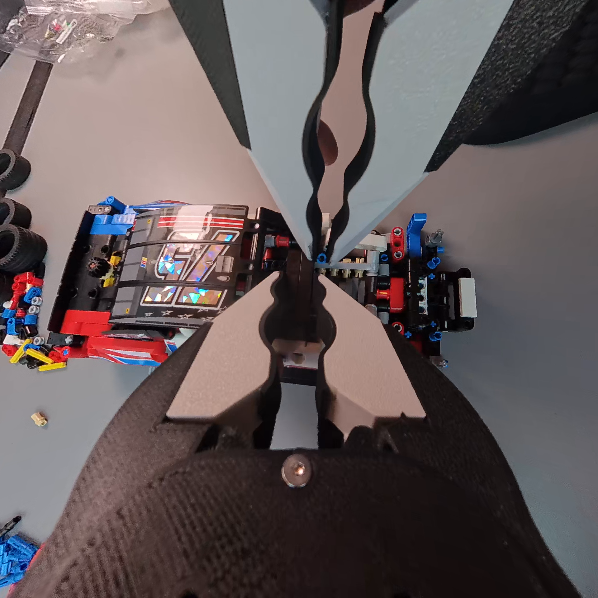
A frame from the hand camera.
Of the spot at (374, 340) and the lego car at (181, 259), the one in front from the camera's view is the spot at (374, 340).
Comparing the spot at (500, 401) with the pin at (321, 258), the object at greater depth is the spot at (500, 401).
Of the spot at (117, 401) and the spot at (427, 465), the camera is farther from the spot at (117, 401).
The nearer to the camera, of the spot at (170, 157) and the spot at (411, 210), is the spot at (411, 210).
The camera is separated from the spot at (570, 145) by 0.188 m.
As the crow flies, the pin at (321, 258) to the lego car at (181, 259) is 0.078 m.
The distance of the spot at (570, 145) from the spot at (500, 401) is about 0.198 m.
